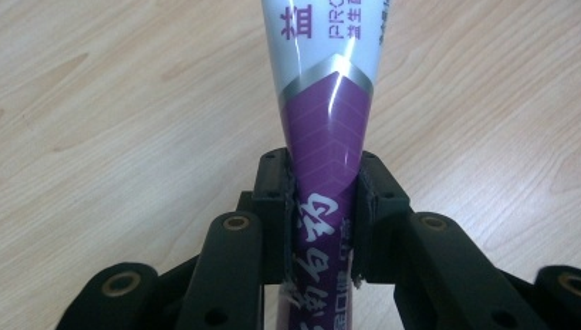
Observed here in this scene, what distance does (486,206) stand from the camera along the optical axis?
0.650 ft

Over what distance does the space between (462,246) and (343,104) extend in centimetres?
4.4

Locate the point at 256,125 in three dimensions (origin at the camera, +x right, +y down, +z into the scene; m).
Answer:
(-0.024, -0.027, 0.213)

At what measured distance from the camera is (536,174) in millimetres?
202

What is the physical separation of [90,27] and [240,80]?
126 millimetres

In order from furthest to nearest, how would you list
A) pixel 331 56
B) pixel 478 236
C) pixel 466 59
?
pixel 466 59, pixel 478 236, pixel 331 56

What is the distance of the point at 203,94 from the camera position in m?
0.219

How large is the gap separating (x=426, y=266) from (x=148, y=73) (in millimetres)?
226

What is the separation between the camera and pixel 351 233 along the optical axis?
92 mm

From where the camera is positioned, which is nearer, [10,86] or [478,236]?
[478,236]

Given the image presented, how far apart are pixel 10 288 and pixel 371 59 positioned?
0.256 m

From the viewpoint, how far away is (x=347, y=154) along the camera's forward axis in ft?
0.283

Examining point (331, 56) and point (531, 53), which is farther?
point (531, 53)

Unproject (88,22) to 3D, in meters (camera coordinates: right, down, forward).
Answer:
(-0.155, -0.110, 0.234)

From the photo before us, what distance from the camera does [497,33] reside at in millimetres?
223

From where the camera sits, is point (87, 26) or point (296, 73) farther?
point (87, 26)

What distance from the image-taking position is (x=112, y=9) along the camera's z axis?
9.26 inches

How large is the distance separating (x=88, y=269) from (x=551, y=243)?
295mm

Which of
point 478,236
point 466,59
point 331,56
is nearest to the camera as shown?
point 331,56

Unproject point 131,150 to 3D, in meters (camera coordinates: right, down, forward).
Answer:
(-0.110, -0.010, 0.212)

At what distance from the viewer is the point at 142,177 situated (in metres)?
0.208

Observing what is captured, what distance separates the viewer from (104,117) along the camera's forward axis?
21.8cm

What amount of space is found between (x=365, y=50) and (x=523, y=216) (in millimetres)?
184
